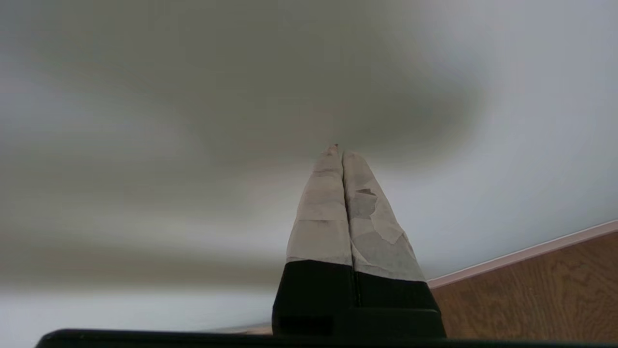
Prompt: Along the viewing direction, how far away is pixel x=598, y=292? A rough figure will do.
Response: 558 mm

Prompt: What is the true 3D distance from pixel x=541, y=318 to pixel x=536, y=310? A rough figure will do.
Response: 15 mm

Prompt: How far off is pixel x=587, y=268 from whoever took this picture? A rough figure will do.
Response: 574 mm

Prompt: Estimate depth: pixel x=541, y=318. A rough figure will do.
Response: 585 mm

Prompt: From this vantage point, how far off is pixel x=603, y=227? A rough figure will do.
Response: 545 mm

